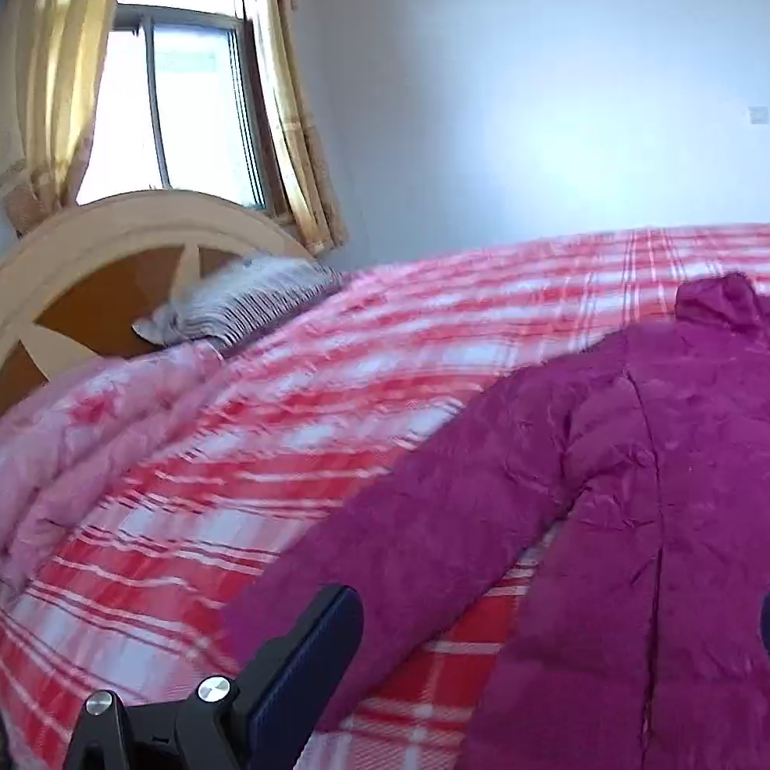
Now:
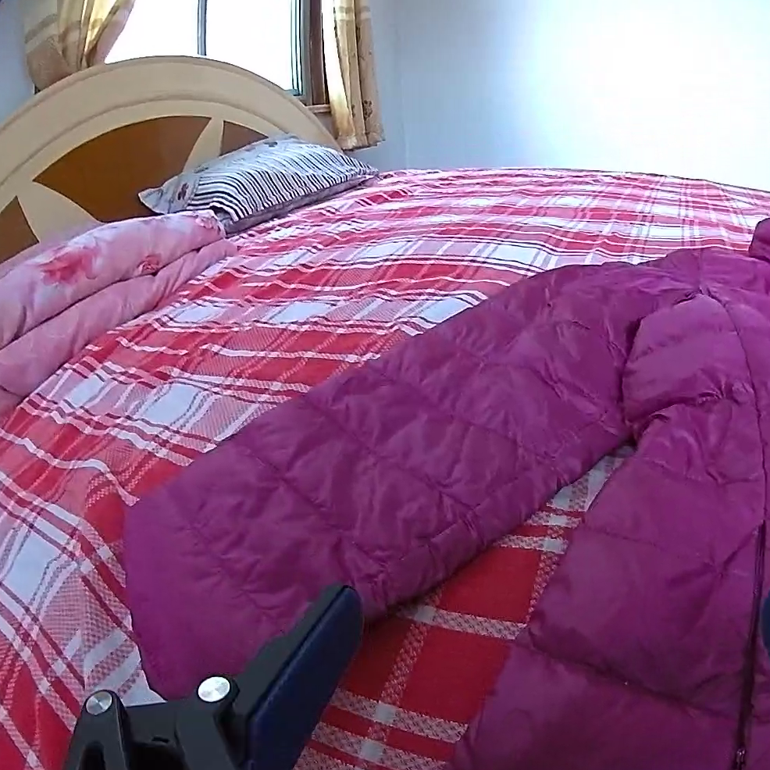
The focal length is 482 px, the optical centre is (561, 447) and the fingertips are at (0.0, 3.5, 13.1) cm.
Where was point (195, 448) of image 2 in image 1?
[258, 560]
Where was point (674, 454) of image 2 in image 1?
[598, 513]
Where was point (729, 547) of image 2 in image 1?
[635, 569]
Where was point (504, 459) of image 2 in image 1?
[483, 537]
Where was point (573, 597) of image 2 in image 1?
[533, 619]
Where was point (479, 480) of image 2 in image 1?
[468, 554]
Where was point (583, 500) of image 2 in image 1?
[540, 556]
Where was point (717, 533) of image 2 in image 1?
[628, 562]
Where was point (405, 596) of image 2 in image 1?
[426, 637]
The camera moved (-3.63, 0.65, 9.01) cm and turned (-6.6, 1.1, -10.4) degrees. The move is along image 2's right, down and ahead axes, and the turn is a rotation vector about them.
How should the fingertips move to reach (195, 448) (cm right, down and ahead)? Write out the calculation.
Same point in image 1: (258, 560)
Lens distortion: too large to triangulate
Depth by eye: about 22.8 cm
Right of the camera: about -22.0 cm
Down from the camera: about 0.1 cm
Offset = (right, down, depth) - fingertips = (-22.0, 0.1, 22.8) - (0.0, 3.5, 13.1) = (-22.0, -3.4, 9.7) cm
Between the fingers? no
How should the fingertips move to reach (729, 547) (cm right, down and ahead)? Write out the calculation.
Same point in image 1: (635, 569)
Lens distortion: too large to triangulate
Depth by eye: about 16.3 cm
Right of the camera: about 6.0 cm
Down from the camera: about 3.6 cm
Offset = (right, down, depth) - fingertips = (6.0, 3.6, 16.3) - (0.0, 3.5, 13.1) = (6.0, 0.1, 3.2) cm
Between the fingers? no
